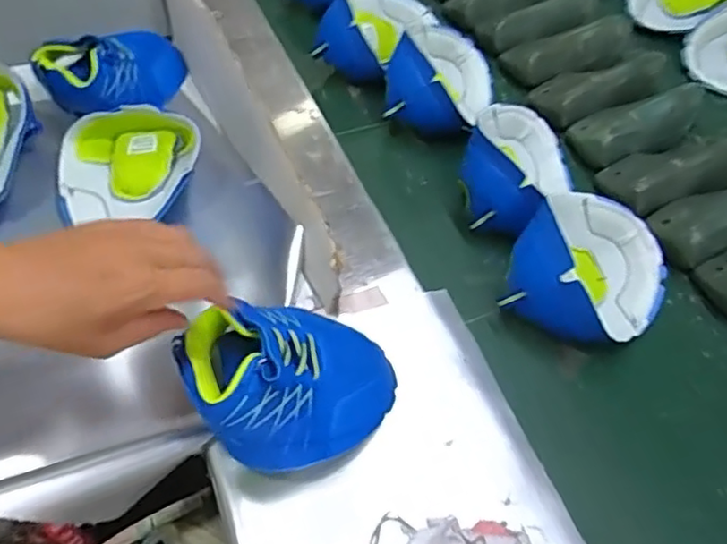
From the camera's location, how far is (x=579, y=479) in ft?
1.763

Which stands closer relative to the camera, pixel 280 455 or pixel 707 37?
pixel 280 455

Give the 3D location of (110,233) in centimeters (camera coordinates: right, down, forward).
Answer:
(-15.8, -2.4, 38.8)

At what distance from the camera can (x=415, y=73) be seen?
0.748 metres

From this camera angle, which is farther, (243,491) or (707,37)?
(707,37)

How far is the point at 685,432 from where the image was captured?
564mm

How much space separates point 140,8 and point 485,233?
545 mm

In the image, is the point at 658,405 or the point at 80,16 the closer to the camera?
the point at 658,405

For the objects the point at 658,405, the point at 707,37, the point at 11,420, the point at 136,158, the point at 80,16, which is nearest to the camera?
the point at 11,420

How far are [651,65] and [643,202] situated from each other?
23.2 cm

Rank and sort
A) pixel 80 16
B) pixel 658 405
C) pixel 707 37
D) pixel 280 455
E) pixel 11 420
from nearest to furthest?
pixel 280 455, pixel 11 420, pixel 658 405, pixel 80 16, pixel 707 37

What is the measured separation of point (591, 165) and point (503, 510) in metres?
0.466

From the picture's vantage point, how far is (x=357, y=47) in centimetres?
82.8

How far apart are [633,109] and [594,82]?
0.199 feet

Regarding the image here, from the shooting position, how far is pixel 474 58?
862 millimetres

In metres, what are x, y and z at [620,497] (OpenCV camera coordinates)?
(0.216, 0.190, 0.524)

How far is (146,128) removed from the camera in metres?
0.677

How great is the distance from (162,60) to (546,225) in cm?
53.4

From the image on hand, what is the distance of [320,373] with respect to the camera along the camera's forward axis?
503 millimetres

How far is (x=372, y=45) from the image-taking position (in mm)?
839

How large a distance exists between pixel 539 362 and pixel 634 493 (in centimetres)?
13.9

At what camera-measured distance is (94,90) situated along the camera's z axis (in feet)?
2.358

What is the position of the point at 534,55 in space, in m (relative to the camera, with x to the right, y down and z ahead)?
(0.230, -0.292, 0.841)
